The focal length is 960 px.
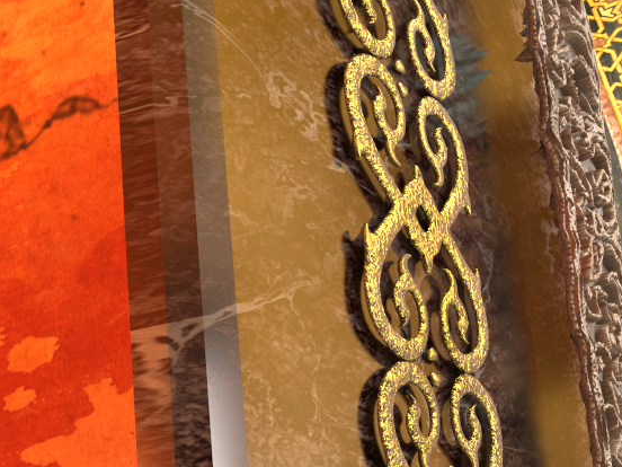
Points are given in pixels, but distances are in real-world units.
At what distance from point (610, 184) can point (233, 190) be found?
0.71 metres

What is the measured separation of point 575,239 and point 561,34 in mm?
327

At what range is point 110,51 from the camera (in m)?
0.90

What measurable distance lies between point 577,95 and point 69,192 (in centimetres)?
74

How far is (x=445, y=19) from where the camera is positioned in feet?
4.21

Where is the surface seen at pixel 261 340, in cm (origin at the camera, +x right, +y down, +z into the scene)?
(-4, 9, 84)

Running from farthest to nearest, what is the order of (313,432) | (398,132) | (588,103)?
(588,103), (398,132), (313,432)

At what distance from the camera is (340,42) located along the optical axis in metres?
1.08

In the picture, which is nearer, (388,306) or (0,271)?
(0,271)

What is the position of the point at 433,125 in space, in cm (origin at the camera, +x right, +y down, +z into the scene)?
(14, -13, 120)

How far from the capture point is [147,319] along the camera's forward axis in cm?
81

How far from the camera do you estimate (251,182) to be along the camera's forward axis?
0.89 m

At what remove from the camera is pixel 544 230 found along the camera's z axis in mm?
1400

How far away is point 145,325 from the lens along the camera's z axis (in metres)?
0.81

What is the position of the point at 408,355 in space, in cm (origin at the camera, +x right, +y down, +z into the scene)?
(10, 12, 99)

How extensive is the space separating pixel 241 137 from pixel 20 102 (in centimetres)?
20

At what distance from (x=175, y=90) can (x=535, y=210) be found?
678 mm

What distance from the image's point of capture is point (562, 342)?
4.42ft

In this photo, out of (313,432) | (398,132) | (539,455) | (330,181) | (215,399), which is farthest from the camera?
(539,455)

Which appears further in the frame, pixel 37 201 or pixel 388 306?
pixel 388 306

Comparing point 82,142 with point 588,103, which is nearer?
point 82,142

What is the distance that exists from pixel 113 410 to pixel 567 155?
728mm

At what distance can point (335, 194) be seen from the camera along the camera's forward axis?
99 cm
